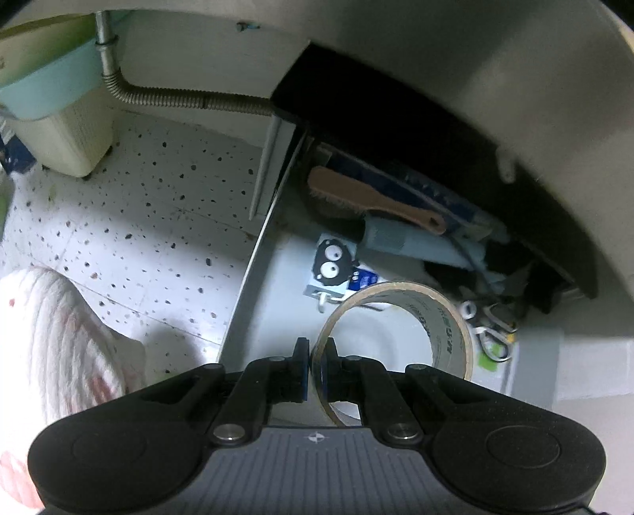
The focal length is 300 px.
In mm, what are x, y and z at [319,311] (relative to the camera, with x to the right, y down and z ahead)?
(1, 39, 308)

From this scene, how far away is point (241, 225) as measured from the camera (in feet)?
2.56

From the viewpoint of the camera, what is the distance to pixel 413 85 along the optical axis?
7.6cm

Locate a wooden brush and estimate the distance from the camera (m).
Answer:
(373, 200), 0.312 m

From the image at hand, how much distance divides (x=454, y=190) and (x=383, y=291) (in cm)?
13.1

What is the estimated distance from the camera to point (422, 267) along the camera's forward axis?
1.179ft

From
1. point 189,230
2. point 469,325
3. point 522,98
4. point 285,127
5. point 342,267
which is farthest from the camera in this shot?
point 189,230

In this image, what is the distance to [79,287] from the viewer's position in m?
0.59

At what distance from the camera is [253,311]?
0.29m

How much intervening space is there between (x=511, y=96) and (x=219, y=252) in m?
0.75

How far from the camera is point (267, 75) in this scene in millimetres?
537

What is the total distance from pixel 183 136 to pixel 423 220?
2.702 feet

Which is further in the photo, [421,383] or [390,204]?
[390,204]

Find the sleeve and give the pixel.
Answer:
(52, 337)

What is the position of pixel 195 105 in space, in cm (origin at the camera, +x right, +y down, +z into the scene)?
(-23.0, -31.8, 45.2)

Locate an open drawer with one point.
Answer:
(274,317)

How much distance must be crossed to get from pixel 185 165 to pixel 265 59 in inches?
16.42

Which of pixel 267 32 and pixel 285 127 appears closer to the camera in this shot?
pixel 285 127

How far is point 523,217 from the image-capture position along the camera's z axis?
0.776 feet

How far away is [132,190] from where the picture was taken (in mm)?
707
